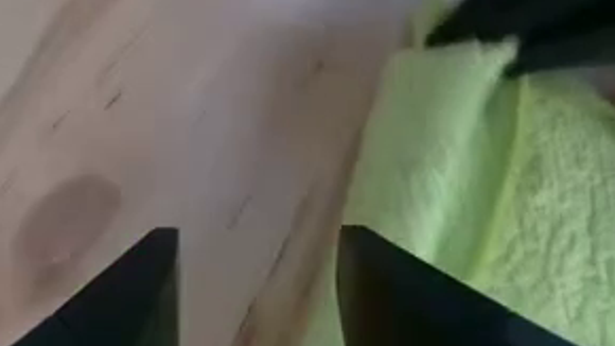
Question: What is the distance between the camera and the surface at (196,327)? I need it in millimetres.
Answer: Close to 160 millimetres.

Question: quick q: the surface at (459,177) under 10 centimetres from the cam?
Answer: No

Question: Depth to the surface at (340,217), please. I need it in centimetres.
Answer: It's 18.6 centimetres away.

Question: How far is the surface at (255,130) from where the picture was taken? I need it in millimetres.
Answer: Its depth is about 186 millimetres.

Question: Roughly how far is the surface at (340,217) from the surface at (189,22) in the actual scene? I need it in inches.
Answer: Roughly 2.7 inches.

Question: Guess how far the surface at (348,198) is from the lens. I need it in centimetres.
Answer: Roughly 18.9 centimetres from the viewpoint.

